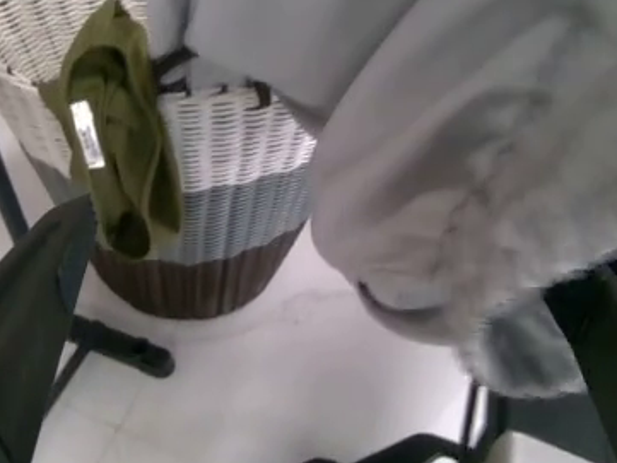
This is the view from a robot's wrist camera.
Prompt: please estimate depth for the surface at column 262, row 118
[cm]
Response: It's roughly 61.6 centimetres from the lens.

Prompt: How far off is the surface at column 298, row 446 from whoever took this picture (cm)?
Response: Approximately 81.6 centimetres.

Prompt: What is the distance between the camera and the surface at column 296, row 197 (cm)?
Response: About 77.2 centimetres.

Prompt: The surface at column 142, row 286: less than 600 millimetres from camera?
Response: No

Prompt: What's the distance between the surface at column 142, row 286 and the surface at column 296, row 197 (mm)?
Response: The distance is about 280 millimetres.

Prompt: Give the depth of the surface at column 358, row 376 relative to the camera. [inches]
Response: It's 35.5 inches away.

